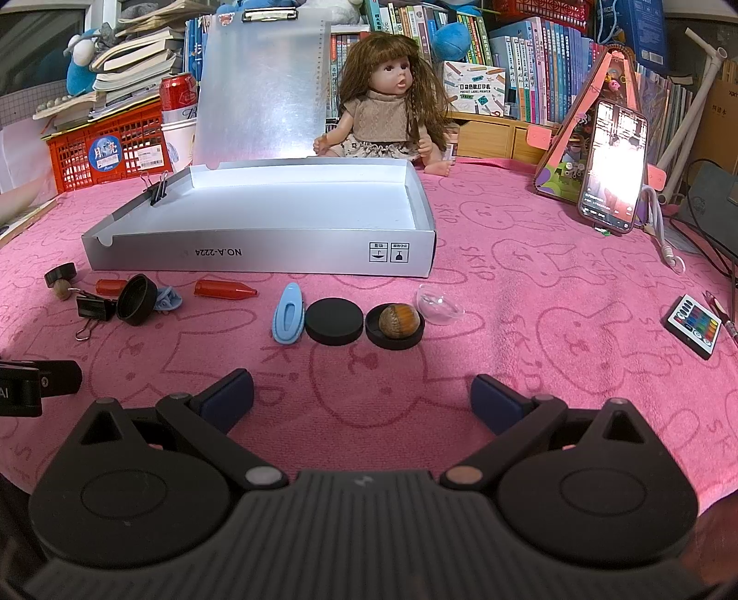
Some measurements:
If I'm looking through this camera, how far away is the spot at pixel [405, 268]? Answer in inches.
Approximately 9.3 inches.
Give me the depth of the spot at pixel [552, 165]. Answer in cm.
Roughly 40.8 centimetres from the viewpoint.
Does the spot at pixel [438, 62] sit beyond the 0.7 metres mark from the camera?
nope
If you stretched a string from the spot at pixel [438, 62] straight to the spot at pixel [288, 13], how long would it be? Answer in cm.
About 28.6 centimetres apart.
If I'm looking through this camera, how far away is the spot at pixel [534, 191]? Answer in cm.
That's 45.2 centimetres.
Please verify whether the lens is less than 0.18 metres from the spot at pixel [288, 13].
nope
